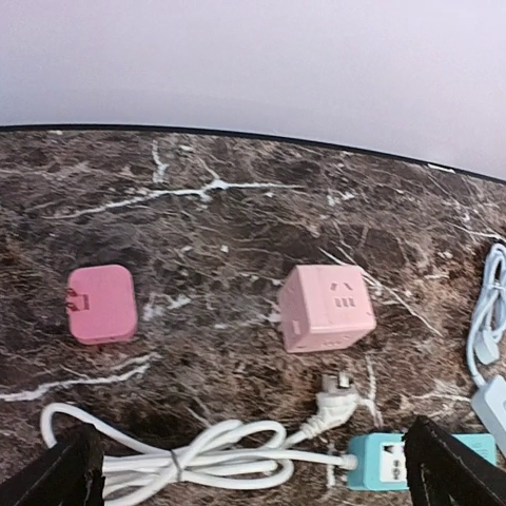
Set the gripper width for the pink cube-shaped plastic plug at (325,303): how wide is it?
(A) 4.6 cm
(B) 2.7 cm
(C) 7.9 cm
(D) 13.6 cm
C
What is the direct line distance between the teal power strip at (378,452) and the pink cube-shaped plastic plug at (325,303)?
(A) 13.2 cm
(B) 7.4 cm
A
